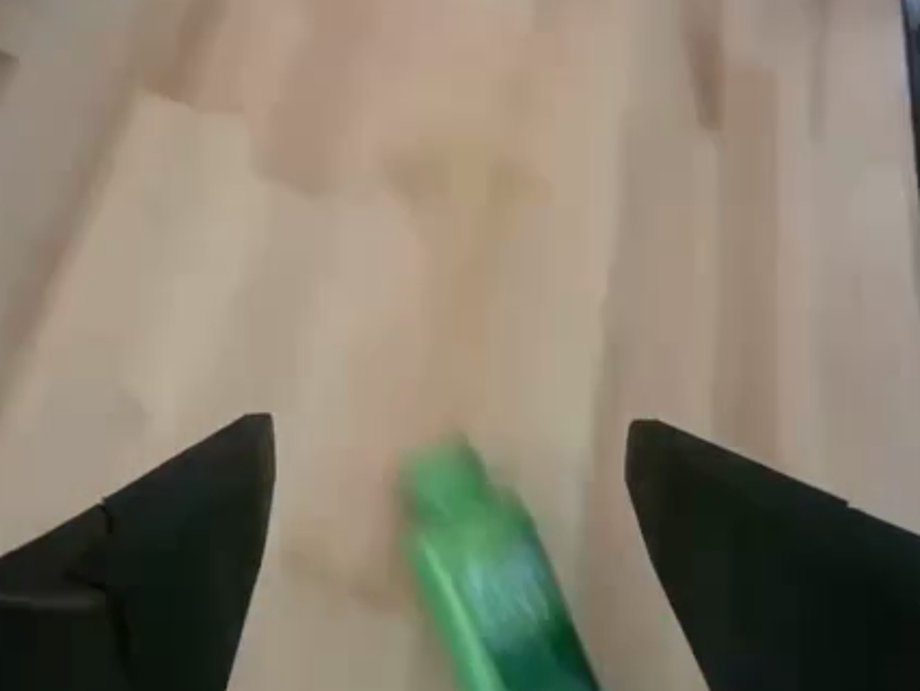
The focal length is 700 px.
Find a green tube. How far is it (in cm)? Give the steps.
Location: (489, 575)
Edge pixels: (430, 613), (550, 563)
Size in the image = √((550 - 430)² + (613 - 563)²) = 130 px
True size ≈ 3.8 cm
Depth = focal length × true size / size in the image = 700 × 3.8 / 130 = 20.5 cm
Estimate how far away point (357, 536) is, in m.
0.22
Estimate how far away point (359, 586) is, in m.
0.21
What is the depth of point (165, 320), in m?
0.23
